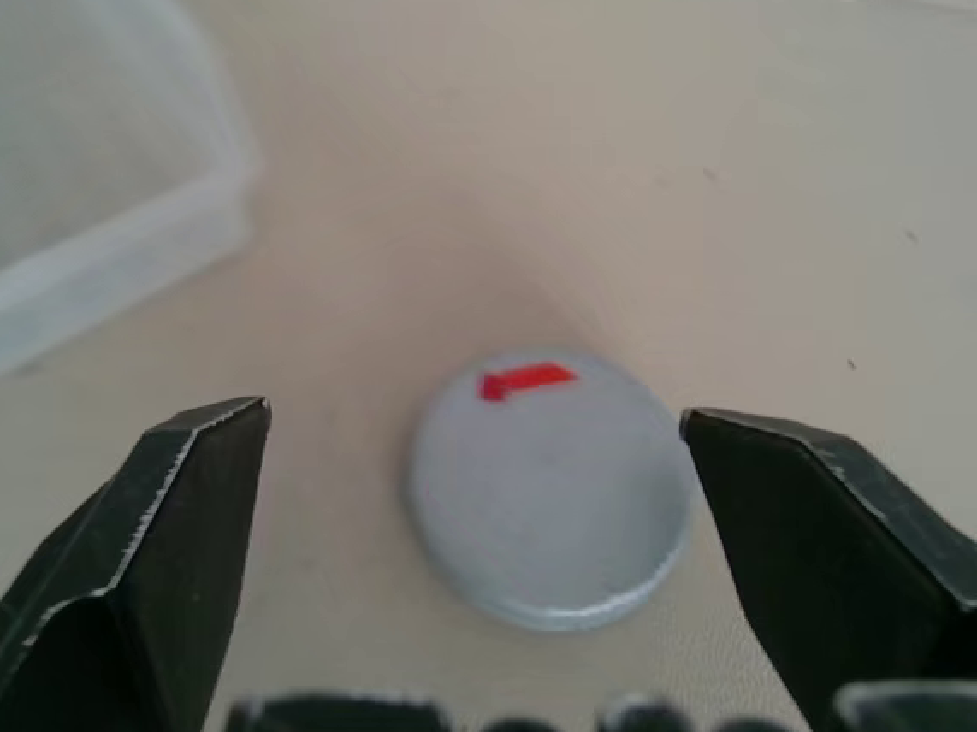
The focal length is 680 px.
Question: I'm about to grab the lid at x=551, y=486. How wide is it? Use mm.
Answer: roughly 53 mm

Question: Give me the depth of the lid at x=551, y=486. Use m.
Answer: It's 0.124 m away.

